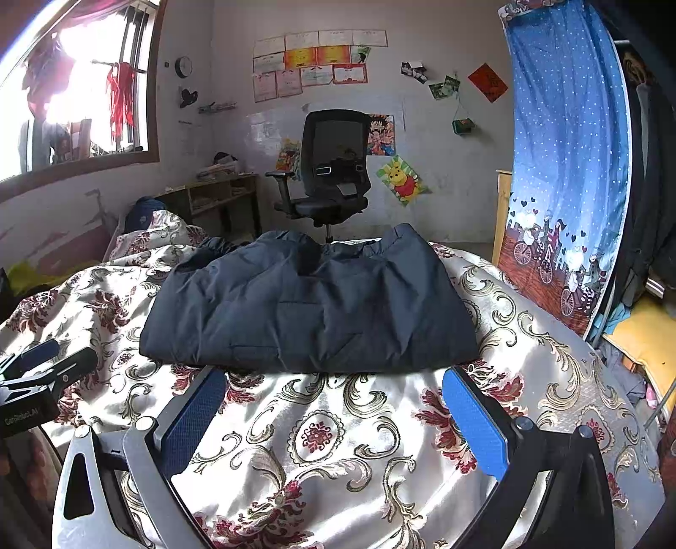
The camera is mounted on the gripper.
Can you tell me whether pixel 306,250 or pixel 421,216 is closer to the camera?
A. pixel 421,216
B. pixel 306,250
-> B
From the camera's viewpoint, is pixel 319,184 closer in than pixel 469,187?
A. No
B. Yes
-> B
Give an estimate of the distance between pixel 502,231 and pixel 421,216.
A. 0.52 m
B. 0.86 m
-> B
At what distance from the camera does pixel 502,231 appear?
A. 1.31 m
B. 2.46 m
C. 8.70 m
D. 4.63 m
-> A
